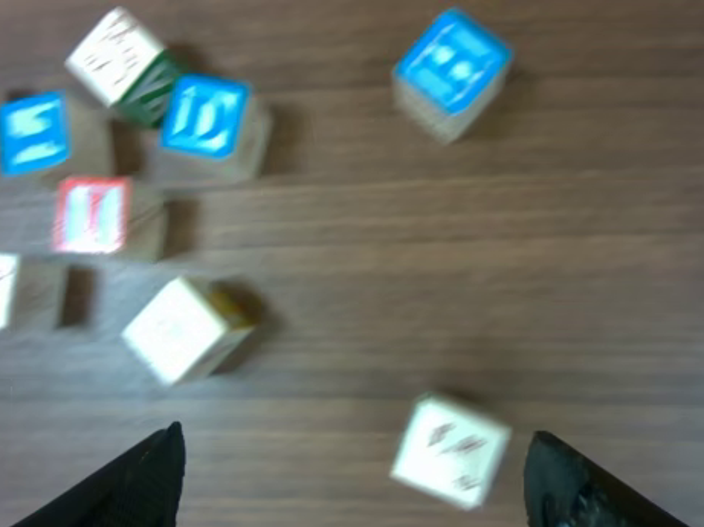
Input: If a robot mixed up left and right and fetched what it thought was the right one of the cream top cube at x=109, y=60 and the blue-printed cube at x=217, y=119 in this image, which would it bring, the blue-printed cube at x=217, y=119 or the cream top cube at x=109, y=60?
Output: the cream top cube
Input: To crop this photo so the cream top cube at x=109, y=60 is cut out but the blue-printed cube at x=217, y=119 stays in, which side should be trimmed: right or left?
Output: left
